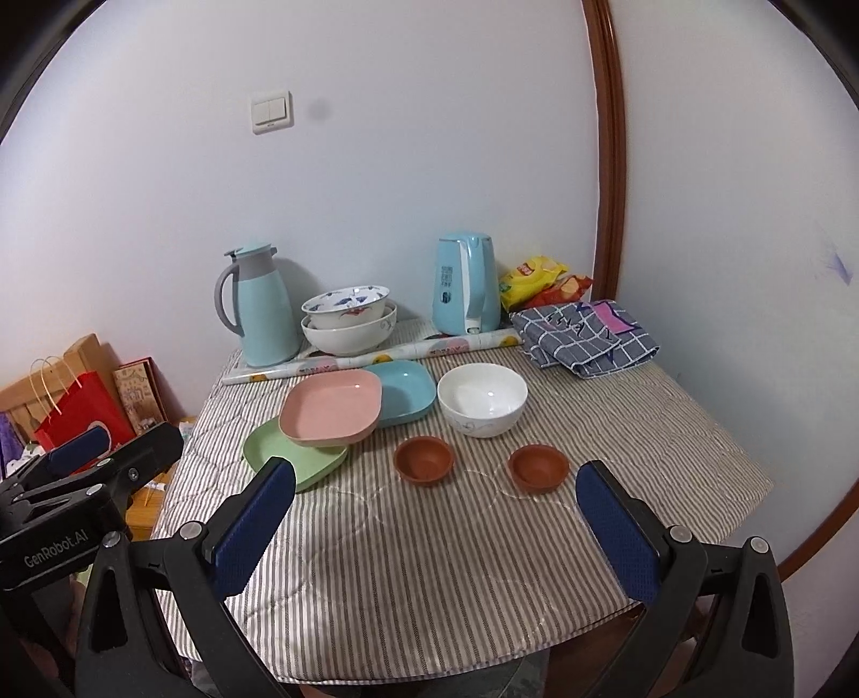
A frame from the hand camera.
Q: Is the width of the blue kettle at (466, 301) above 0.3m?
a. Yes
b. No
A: b
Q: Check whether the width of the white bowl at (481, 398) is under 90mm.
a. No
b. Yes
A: a
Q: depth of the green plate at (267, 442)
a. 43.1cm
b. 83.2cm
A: a
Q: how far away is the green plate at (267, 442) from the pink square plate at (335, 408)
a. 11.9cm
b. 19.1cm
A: a
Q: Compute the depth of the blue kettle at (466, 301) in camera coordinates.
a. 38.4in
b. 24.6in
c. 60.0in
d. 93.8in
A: b
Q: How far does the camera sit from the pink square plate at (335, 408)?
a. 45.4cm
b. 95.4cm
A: a
